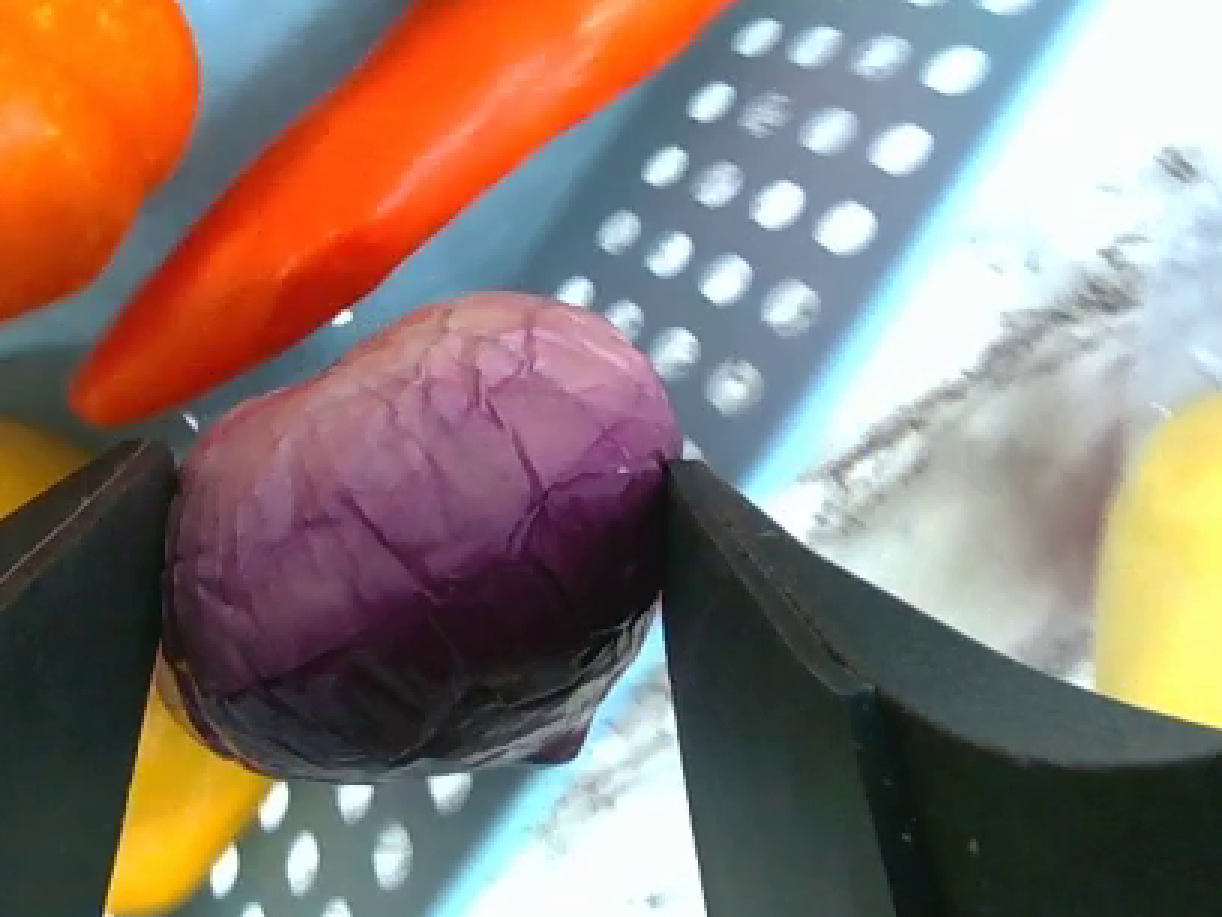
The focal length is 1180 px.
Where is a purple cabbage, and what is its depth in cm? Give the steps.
Pixel: (405, 477)
Edges: (166, 536), (660, 536)
Apparent size = 660 - 166 = 494 px
Actual size ≈ 5.7 cm
Depth = focal length * actual size / apparent size = 1180 * 5.7 / 494 = 13.6 cm
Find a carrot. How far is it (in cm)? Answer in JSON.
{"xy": [480, 58], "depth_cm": 18.0}
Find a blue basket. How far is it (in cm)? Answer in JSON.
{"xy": [900, 118], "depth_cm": 17.9}
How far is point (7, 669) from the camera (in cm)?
9.3
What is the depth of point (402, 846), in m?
0.182
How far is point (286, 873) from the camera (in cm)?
19.5
